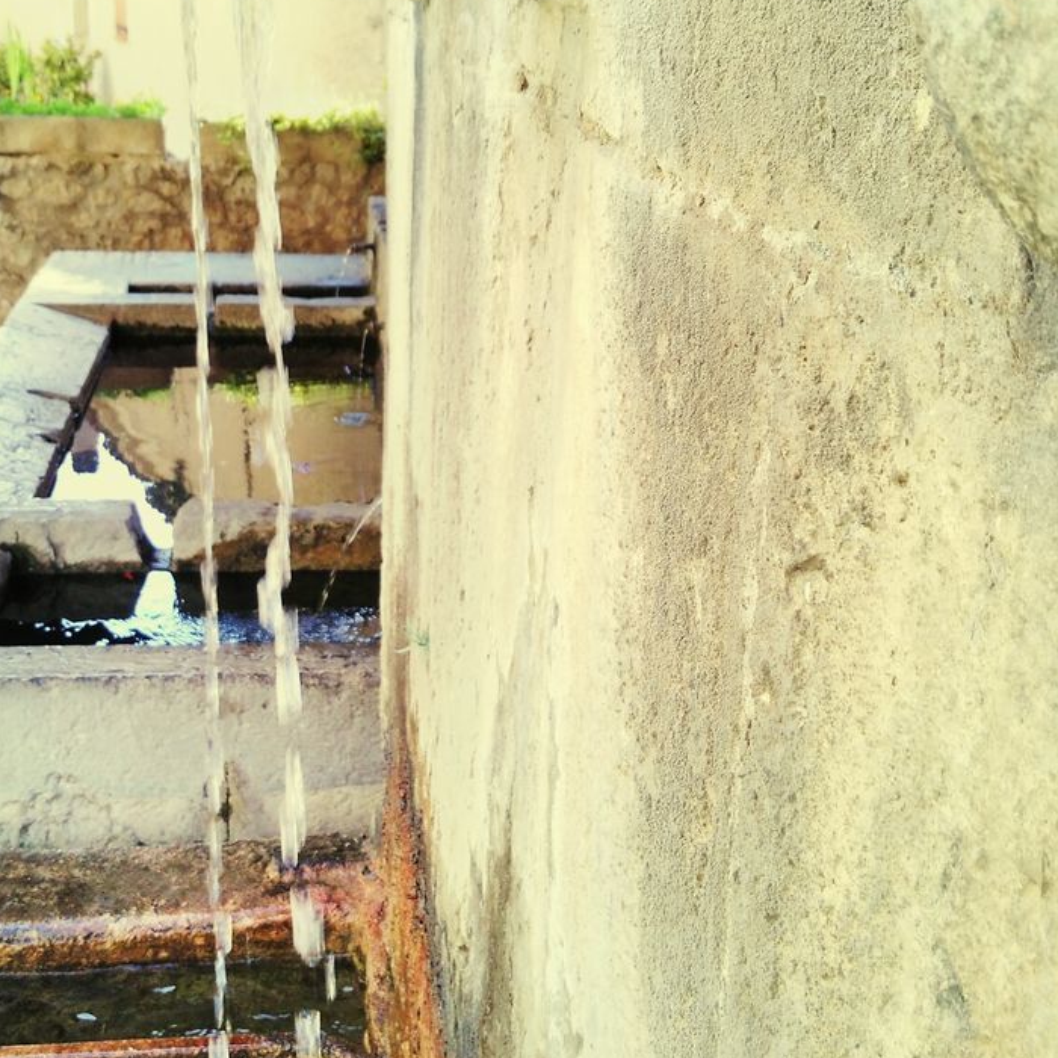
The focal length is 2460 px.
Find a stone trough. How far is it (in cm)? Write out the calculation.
Pixel: (76, 700)
Edges: (0, 845), (180, 254)
Size in the image = sqrt((180 - 0)^2 + (845 - 254)^2) = 618 px
Physical size: about 85.4 cm
Distance = focal length * physical size / size in the image = 2460 * 85.4 / 618 = 339.9 cm
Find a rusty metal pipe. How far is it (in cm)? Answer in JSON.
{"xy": [92, 939], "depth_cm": 310.6}
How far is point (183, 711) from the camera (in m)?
3.323
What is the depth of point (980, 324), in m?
1.561
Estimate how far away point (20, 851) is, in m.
3.372
